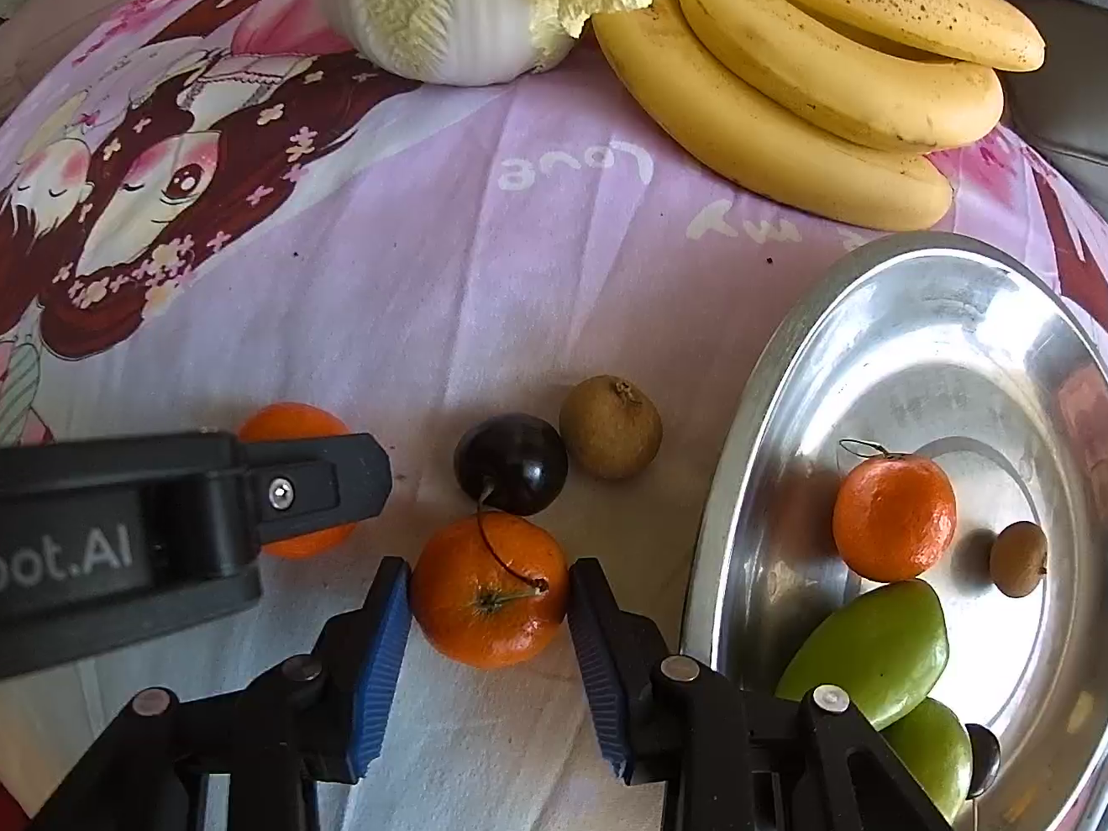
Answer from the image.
If the cartoon-print cloth located at <220, 216> were pushed a little toward the left edge of the frame, would it get farther from the centre?
yes

If you kept only the pixel columns with index below width / 2, would the part of the shiny metal dish located at <911, 379> still be visible?
no

If this photo were rotated 180 degrees, which side would the shiny metal dish located at <911, 379> be on, left or right?
left

